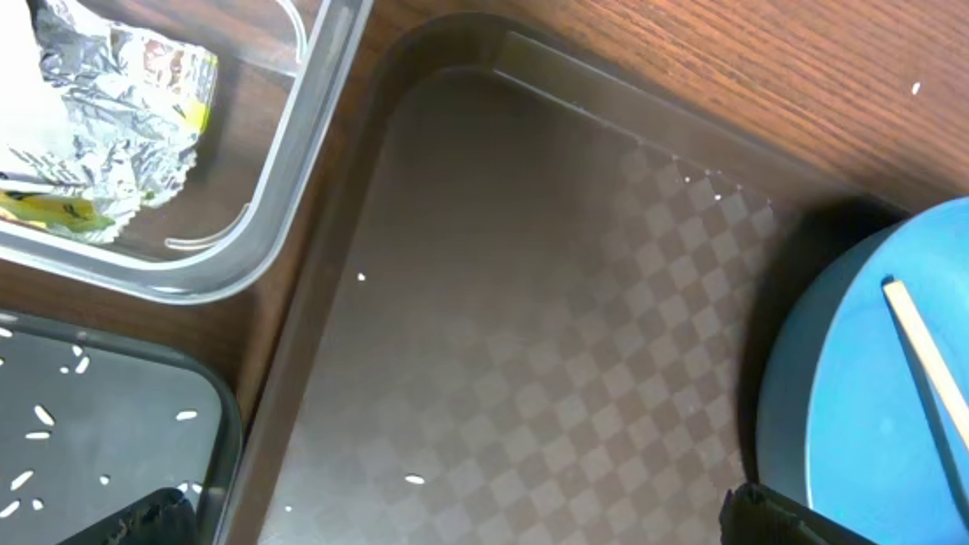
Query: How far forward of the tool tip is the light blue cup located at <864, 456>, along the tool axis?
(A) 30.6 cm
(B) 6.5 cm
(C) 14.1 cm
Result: C
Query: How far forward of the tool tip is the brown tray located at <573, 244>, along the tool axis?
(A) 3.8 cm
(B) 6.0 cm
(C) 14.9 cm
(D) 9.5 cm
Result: C
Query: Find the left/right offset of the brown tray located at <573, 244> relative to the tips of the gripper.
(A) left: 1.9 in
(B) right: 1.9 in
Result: B
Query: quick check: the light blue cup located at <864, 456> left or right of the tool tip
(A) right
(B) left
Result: A
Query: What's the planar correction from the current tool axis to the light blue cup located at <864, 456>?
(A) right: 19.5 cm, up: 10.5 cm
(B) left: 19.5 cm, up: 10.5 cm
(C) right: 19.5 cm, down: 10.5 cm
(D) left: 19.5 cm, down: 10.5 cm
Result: C
